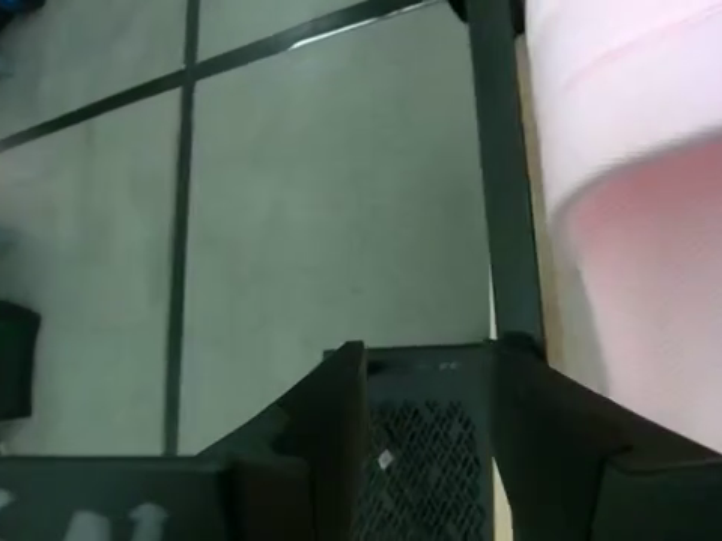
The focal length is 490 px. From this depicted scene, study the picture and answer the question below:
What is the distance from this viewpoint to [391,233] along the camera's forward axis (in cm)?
126.9

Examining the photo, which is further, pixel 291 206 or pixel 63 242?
pixel 63 242

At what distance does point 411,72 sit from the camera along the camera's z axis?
4.246ft

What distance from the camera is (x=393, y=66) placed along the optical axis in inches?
52.18

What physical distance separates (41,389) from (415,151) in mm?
1874

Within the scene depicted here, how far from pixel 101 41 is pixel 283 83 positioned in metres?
1.13

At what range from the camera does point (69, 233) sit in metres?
2.08

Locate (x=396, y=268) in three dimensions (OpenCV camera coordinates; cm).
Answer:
(9.1, -0.5, 125.0)

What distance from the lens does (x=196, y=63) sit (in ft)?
5.78

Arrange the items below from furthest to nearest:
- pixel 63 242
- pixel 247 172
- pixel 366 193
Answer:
pixel 63 242
pixel 247 172
pixel 366 193

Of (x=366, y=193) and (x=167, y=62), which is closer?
(x=366, y=193)

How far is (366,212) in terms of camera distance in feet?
4.33

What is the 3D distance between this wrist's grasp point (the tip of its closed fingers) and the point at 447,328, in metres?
1.08

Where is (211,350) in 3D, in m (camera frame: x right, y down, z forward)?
(-0.479, 0.259, 1.571)

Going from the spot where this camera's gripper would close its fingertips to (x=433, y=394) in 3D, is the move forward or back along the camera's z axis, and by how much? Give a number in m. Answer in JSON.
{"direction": "forward", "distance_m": 0.477}

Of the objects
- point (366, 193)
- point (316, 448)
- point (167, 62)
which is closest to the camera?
point (316, 448)

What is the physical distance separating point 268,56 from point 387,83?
19.01 inches

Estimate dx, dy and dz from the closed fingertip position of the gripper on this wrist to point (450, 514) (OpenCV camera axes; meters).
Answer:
(0.092, 0.267, 0.455)

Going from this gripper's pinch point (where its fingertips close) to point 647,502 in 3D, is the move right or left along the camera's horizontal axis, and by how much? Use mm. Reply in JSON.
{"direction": "right", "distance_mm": 17}

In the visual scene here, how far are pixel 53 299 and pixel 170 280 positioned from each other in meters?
0.76

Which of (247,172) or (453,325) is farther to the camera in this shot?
(247,172)

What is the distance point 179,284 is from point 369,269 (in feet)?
2.47

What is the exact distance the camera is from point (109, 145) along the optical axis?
2000 mm

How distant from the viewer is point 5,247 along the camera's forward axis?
2.36 meters

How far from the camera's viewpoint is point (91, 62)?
2.15 metres

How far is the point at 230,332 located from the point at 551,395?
1.53m

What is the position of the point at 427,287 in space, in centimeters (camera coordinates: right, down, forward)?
(16.6, 4.3, 119.9)
